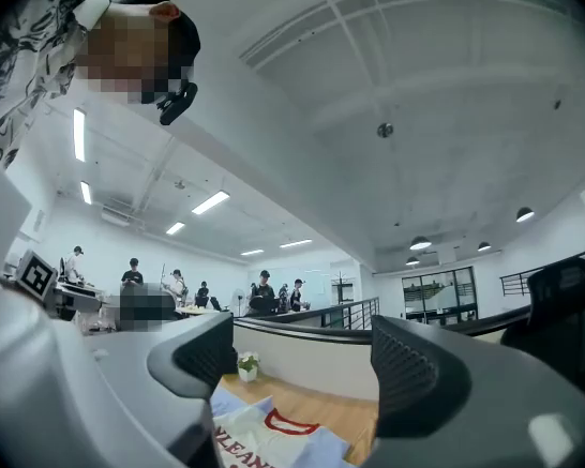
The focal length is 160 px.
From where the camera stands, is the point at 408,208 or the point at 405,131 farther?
the point at 408,208

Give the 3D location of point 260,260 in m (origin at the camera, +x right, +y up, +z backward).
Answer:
(-1.381, -1.162, -6.942)

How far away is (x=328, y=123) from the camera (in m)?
2.207

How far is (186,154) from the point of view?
268.9 cm

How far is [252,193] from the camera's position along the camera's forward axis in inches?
157.63

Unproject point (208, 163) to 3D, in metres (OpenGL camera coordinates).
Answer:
(-1.719, 1.445, -2.980)

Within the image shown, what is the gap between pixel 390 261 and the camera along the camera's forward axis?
579.1 centimetres

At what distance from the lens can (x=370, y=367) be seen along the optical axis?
1.533 ft

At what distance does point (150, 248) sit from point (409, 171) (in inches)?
299.20

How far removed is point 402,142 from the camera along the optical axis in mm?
2319

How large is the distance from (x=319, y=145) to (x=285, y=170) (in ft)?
4.639

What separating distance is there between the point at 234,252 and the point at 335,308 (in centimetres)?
552.9

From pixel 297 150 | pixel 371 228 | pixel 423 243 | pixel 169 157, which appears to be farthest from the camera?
pixel 371 228

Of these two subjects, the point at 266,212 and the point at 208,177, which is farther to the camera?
the point at 266,212

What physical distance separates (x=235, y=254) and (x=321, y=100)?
6.363m

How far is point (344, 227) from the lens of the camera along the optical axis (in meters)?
3.059

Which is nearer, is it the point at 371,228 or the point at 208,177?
the point at 208,177

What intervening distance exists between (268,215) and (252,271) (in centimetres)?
301.9

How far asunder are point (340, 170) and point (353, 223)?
4.204 feet

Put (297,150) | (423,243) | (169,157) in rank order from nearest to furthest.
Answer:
1. (297,150)
2. (169,157)
3. (423,243)

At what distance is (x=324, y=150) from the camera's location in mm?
2740

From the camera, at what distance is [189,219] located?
16.429 ft

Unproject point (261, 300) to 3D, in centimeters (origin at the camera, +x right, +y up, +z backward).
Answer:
(-29.3, -62.9, -145.9)
